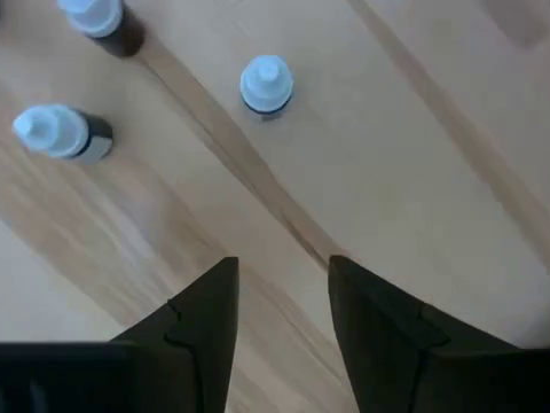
Prompt: Which side of the small bottle at pixel 60,132 is the tiny white-capped bottle at pixel 266,79 not on, right or left?
A) right B) left
Response: B) left

Prompt: If I put my fingers on the right side of the tiny white-capped bottle at pixel 266,79, from the camera's view, are they between the tiny white-capped bottle at pixel 266,79 and the small bottle at pixel 60,132?
A) yes B) no
Response: B) no

